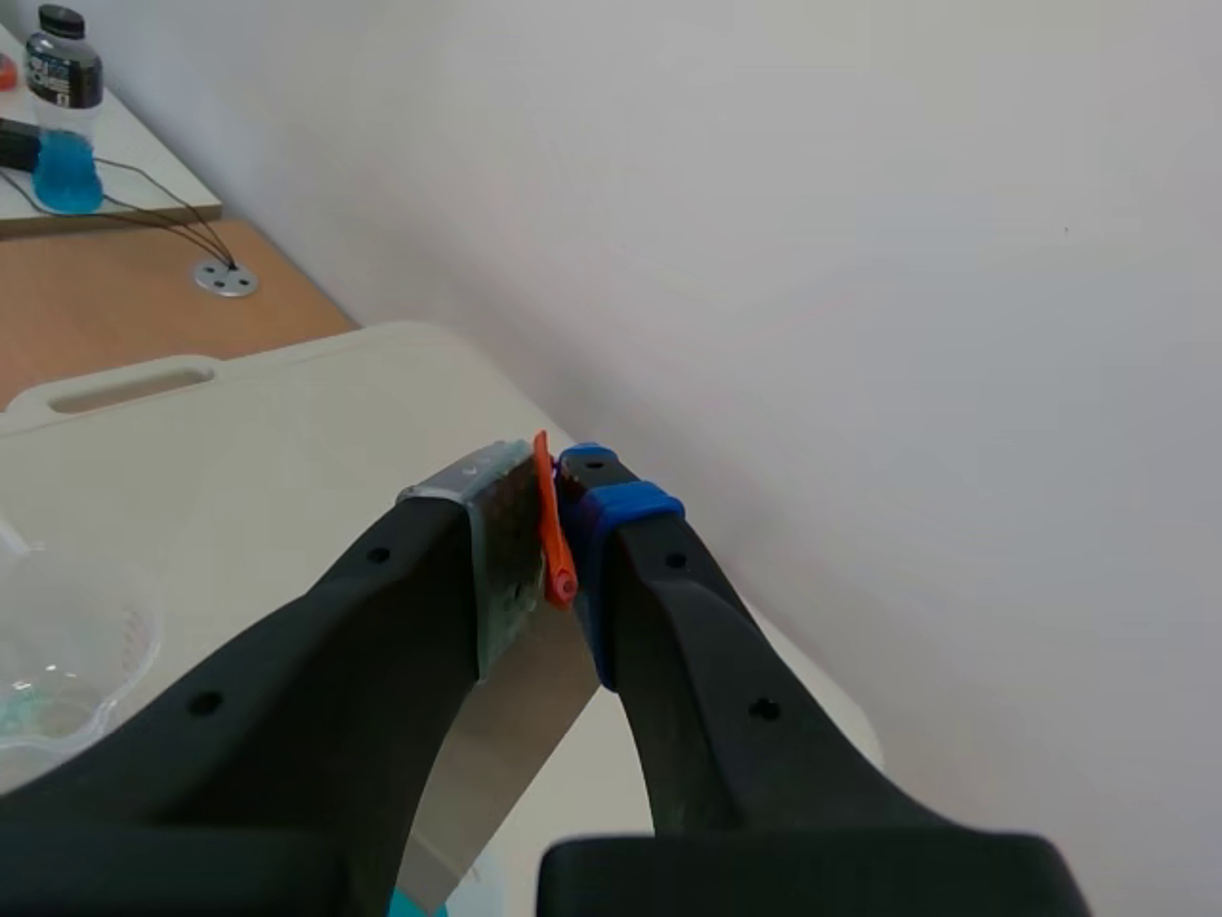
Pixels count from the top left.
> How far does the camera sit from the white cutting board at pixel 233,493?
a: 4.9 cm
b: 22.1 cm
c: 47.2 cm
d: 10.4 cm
c
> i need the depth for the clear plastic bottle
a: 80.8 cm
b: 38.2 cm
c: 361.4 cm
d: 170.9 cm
a
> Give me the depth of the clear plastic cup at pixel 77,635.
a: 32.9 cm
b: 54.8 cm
a
